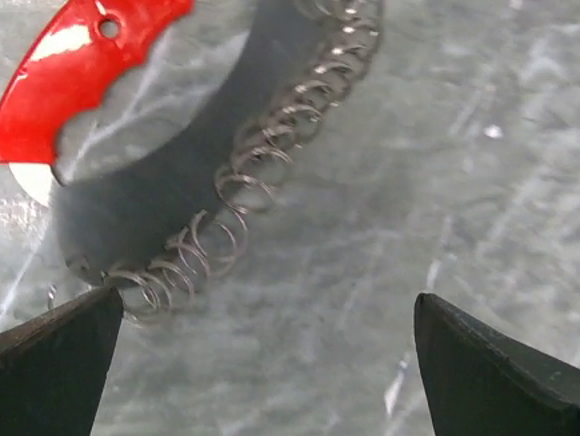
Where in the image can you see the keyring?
(127, 15)

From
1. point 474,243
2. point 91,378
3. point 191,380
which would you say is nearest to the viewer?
point 91,378

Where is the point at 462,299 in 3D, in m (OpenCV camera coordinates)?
(0.087, 0.041, 0.263)

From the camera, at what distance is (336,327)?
24.6cm

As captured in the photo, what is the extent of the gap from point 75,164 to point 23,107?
0.027 m

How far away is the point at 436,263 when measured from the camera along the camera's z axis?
0.253m

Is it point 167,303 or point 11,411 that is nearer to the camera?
point 11,411

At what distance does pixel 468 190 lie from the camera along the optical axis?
0.807 feet

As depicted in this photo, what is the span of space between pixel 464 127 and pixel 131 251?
0.154 metres

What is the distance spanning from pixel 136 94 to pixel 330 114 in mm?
76

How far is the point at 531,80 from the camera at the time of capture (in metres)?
0.240

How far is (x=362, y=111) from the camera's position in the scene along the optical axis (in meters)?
0.220

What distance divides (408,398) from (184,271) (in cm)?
14.0

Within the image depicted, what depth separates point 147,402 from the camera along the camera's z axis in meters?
0.228

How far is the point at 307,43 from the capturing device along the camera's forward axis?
0.205m

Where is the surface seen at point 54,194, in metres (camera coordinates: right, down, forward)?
(-0.088, -0.009, 0.193)

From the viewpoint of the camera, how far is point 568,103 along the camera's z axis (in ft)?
0.817

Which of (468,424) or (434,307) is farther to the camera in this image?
(434,307)
